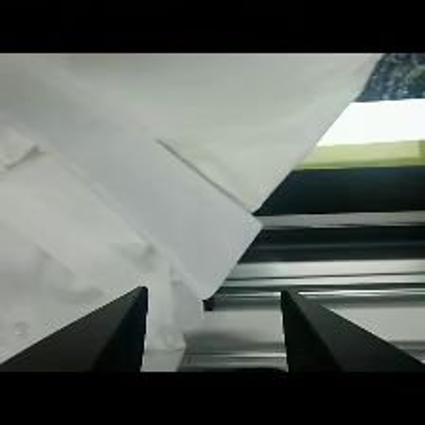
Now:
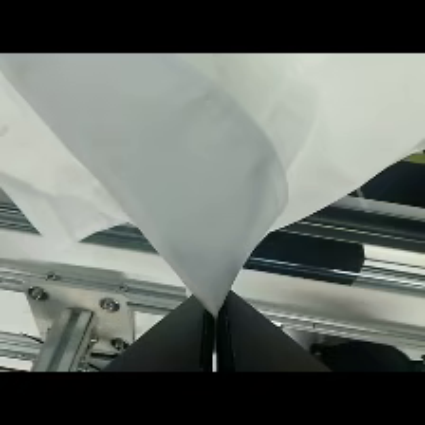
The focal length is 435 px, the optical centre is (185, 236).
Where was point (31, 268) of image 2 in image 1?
out of view
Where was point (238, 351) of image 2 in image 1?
on the gripper
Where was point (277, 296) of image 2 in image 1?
hidden
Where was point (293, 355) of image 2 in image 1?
on the gripper
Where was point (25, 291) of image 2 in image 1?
out of view
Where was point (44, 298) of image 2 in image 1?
out of view
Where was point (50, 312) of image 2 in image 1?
out of view
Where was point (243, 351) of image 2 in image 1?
on the gripper
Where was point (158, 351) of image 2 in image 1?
on the gripper
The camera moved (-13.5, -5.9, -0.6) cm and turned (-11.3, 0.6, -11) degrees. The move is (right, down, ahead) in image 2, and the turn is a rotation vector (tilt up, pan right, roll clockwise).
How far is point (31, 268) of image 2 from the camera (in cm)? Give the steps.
Match in image 1: out of view, so can't triangulate
Depth by eye ≈ 43.5 cm
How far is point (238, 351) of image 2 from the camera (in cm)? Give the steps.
Match in image 1: it moves with the camera, so can't triangulate
Depth by eye ≈ 11.4 cm
